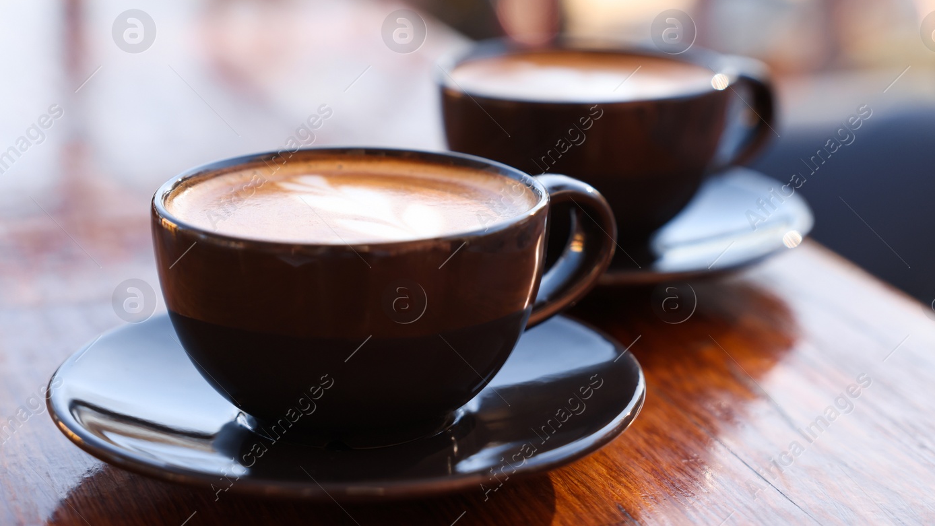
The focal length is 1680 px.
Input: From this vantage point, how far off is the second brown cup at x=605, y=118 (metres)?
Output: About 0.539 m.
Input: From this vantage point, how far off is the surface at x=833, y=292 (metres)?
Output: About 0.580 m.
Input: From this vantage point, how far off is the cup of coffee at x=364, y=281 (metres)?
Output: About 0.407 m.
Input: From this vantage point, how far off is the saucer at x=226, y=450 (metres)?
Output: About 0.423 m.
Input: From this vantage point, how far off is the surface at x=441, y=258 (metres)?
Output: About 0.411 m.
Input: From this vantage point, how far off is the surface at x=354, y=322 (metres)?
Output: About 0.411 m.
